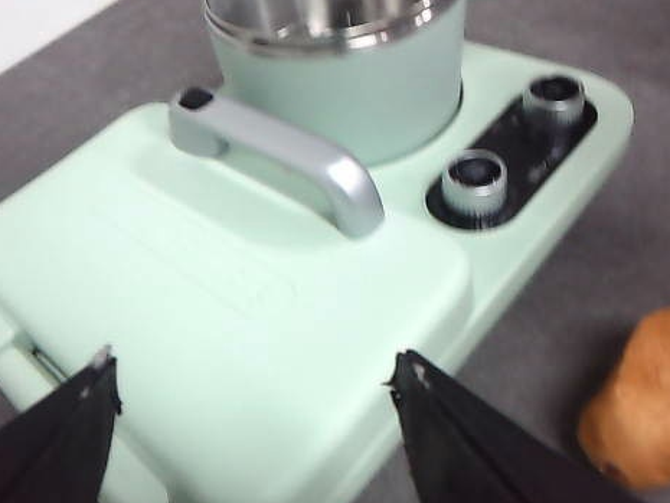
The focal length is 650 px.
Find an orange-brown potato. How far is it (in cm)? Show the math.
Location: (643, 425)
Edges: (641, 320), (641, 487)
Size in pixels = 487 − 320 = 167 px
Actual size ≈ 7.1 cm
Distance from the camera = focal length × actual size ÷ size in pixels = 650 × 7.1 ÷ 167 = 27.6 cm
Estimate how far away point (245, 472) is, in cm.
25.0
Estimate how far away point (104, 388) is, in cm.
11.2
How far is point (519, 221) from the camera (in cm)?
34.4
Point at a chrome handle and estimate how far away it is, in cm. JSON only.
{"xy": [208, 121], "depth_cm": 34.8}
